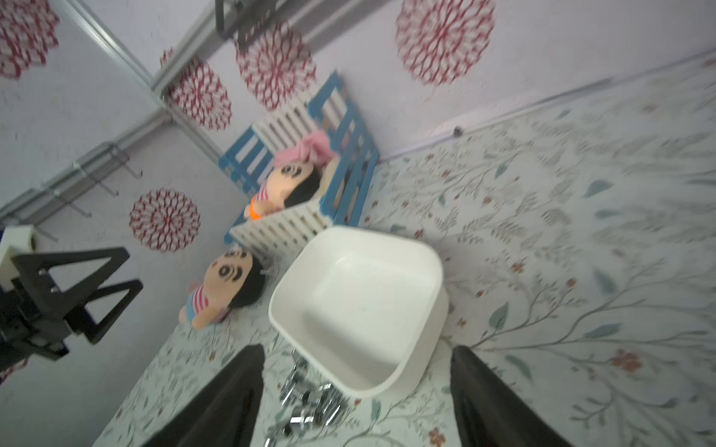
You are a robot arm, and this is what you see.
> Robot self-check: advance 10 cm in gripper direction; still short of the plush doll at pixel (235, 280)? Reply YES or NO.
YES
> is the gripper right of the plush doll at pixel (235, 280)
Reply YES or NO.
YES
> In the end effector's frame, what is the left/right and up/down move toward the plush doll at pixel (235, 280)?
left by 22.9 cm, down by 22.0 cm
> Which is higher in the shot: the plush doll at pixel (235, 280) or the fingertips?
the plush doll at pixel (235, 280)
